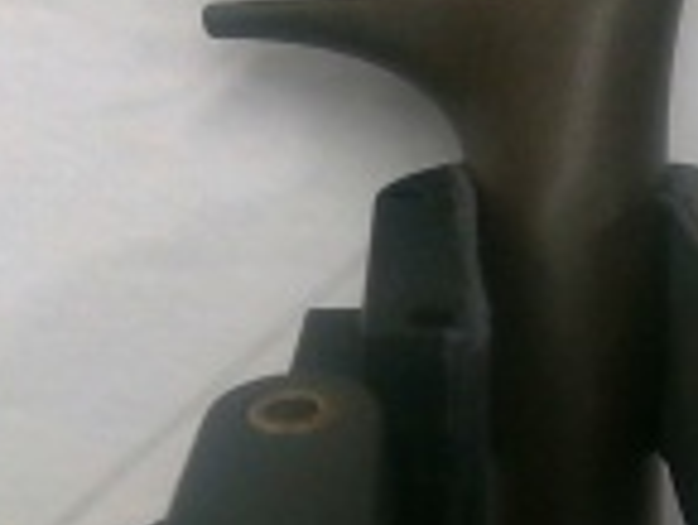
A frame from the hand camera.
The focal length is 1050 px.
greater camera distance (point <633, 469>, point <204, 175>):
Point <204, 175>
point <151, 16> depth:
12.0 cm
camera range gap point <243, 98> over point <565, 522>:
2.7 cm
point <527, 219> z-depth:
9.4 cm
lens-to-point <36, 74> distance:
12.0 cm
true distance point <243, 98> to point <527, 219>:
3.9 cm
